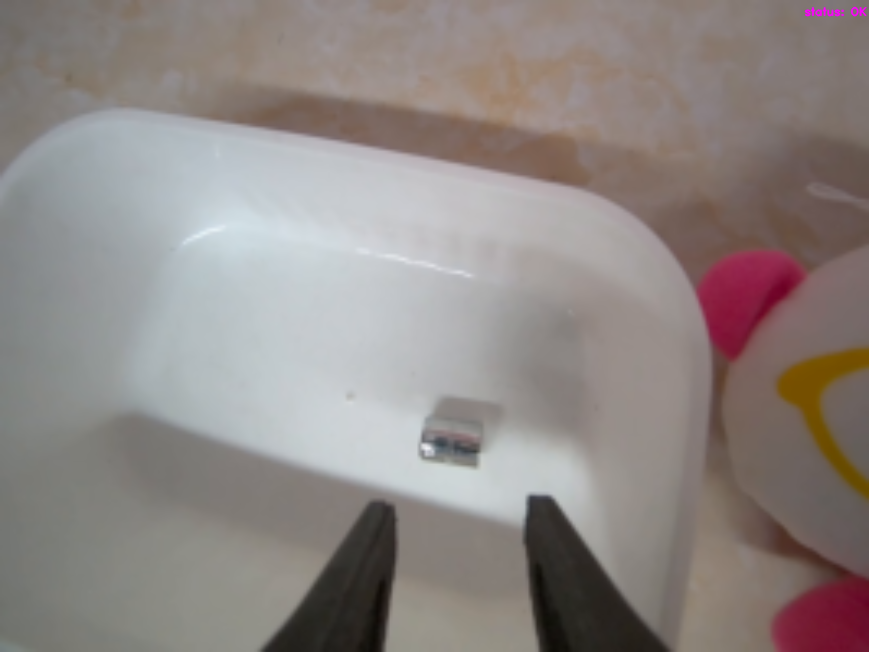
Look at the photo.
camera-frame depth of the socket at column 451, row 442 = 15.7 centimeters
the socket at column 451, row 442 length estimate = 2.6 centimeters
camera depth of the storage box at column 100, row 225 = 16.0 centimeters
